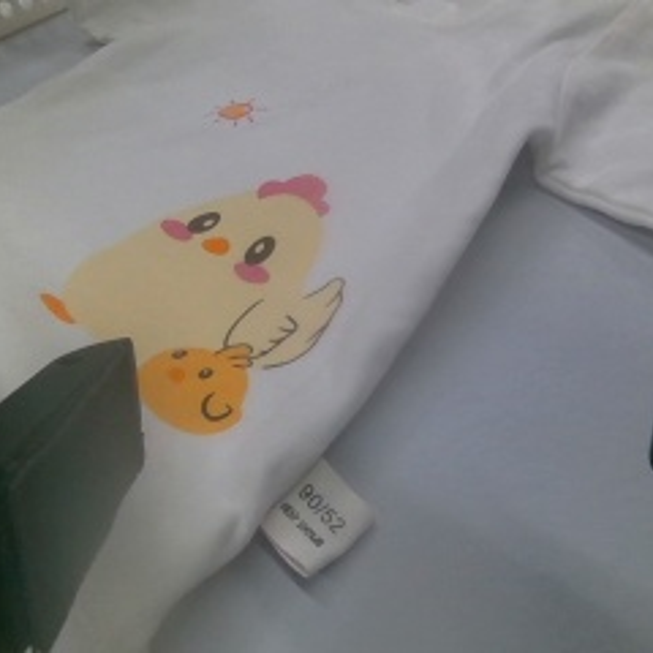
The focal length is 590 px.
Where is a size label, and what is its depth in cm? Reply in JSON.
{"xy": [319, 518], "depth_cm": 14.5}
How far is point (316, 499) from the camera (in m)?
0.15
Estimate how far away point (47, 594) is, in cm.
6.7
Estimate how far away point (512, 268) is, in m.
0.19
